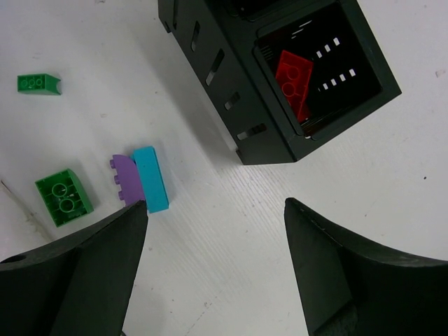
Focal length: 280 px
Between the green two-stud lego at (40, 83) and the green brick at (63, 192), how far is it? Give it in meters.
Around 0.106 meters, point to point.
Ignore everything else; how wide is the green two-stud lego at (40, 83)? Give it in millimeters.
18 millimeters or so.
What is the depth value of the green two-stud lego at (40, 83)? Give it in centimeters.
26.0 centimeters.
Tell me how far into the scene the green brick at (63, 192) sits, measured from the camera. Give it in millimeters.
Its depth is about 263 millimeters.
